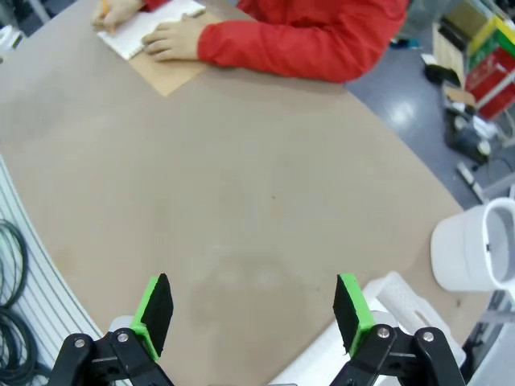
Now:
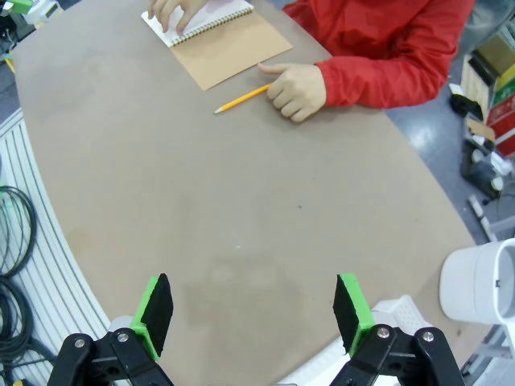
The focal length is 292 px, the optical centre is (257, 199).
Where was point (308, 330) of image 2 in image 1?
[299, 319]
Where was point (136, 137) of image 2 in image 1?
[106, 152]
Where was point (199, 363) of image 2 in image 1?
[195, 365]
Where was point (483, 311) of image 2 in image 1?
[478, 279]
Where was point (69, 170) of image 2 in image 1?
[47, 194]
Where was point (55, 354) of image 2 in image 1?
hidden
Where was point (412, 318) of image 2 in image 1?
[404, 294]
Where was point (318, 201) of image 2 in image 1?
[292, 189]
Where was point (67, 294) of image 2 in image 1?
[65, 315]
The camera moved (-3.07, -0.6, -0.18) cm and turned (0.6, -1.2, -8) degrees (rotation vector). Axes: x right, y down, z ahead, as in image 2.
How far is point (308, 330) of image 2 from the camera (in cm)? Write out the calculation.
Match in image 1: (299, 319)
Lens distortion: too large to triangulate
Depth by eye: about 39.9 cm
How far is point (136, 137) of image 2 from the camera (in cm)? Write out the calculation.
Match in image 1: (106, 152)
Lens distortion: too large to triangulate
Depth by eye: about 45.2 cm
